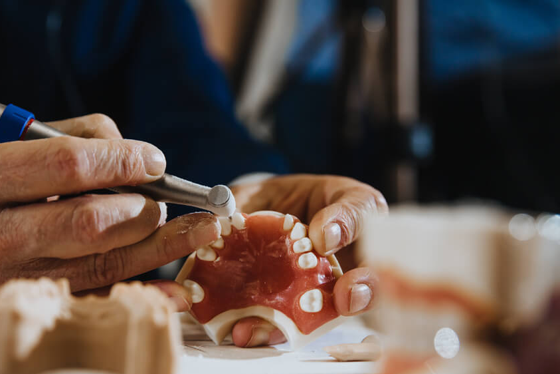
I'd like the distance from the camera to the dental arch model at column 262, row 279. 35.9cm
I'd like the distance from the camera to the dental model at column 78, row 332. 28.3cm
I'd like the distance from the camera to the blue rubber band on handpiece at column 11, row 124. 35.9cm
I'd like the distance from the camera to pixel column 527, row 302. 22.7cm
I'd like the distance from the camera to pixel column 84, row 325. 28.2cm
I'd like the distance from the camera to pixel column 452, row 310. 23.1cm
